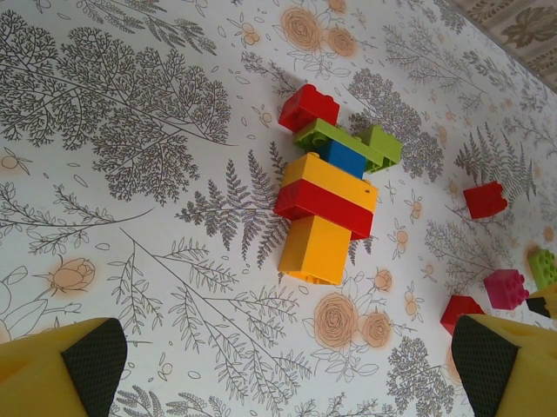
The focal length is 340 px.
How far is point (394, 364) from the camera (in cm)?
27.2
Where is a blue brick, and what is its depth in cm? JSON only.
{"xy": [333, 152], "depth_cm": 23.8}
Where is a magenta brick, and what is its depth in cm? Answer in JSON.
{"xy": [507, 293], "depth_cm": 32.7}
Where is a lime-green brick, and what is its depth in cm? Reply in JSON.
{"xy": [542, 261], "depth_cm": 38.5}
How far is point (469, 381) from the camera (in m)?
0.09
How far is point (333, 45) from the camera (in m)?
0.30
